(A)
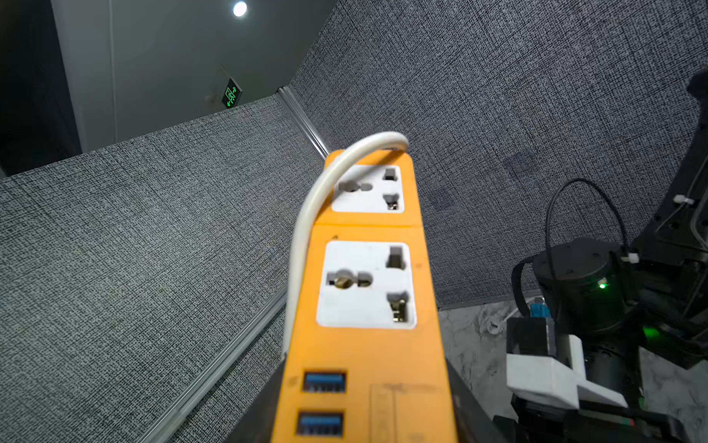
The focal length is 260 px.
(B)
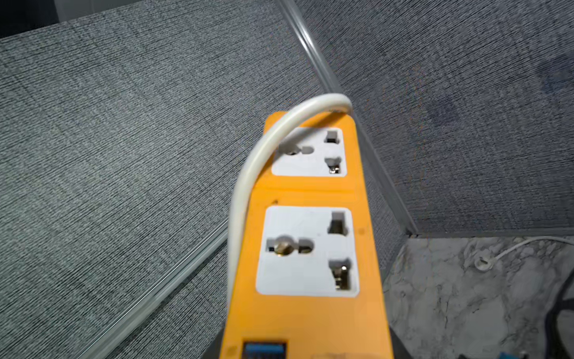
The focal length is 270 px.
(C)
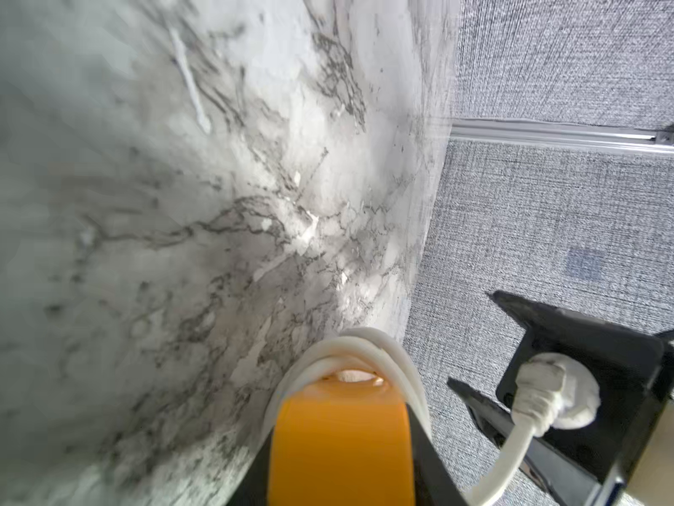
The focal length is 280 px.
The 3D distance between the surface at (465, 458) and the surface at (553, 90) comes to 77.4 cm.
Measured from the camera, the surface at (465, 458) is 66.1 cm away.
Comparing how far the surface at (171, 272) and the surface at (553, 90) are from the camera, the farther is the surface at (553, 90).
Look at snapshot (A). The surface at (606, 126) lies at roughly 53.6 cm from the camera.
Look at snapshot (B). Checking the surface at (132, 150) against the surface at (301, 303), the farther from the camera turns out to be the surface at (132, 150).
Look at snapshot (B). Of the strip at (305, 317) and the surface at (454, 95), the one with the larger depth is the surface at (454, 95).
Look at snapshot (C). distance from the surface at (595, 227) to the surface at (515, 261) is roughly 17.1 cm
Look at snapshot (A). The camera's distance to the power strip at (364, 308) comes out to 7.5 cm.
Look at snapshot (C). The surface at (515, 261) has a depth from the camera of 67.2 cm.
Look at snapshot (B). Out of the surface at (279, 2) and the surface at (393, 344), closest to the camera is the surface at (393, 344).
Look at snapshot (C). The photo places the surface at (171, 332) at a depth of 7.5 cm.
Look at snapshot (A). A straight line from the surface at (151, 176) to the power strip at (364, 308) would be 69.1 cm long.
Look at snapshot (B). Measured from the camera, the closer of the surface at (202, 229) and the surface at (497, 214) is the surface at (202, 229).
